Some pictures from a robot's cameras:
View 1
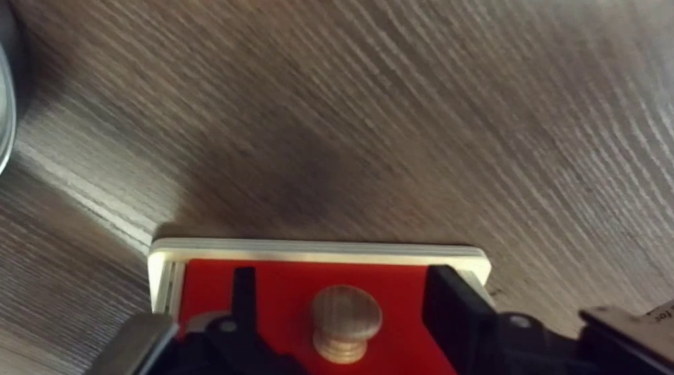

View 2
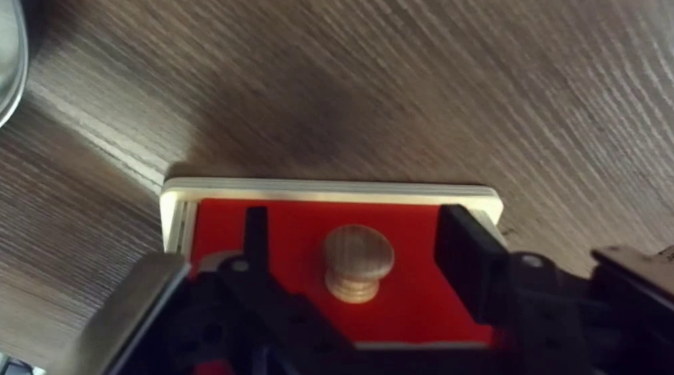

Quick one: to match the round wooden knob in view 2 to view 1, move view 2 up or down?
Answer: down
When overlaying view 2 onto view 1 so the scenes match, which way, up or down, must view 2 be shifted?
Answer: down
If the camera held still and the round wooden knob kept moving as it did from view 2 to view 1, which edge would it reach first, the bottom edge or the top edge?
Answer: the bottom edge
